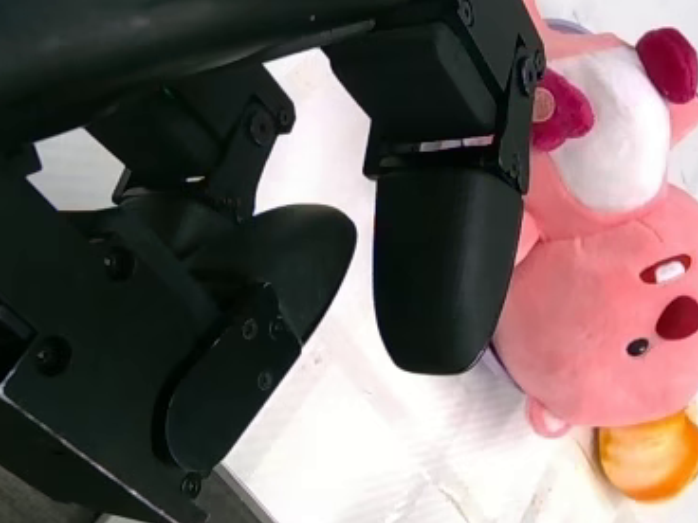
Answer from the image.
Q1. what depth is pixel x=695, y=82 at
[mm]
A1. 291 millimeters

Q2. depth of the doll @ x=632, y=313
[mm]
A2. 302 millimeters

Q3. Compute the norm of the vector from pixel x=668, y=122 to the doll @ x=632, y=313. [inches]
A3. 3.2 inches

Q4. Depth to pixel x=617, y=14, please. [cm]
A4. 46.1 centimeters

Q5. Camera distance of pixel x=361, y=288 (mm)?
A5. 330 millimeters

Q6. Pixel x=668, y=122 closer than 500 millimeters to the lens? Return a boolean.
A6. True

